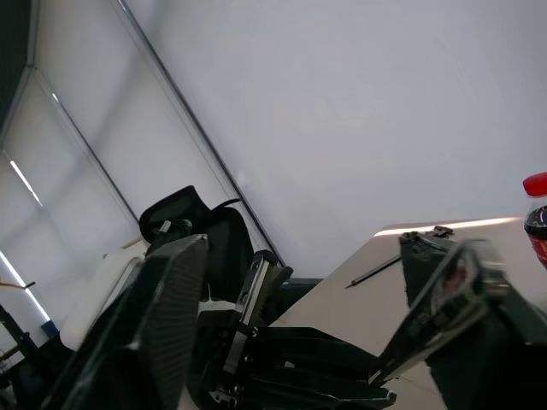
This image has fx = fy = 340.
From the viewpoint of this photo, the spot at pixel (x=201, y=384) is 0.15 metres away.
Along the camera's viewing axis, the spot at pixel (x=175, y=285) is 0.07 metres out.
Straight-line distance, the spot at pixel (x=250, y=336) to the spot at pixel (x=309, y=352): 0.03 metres.
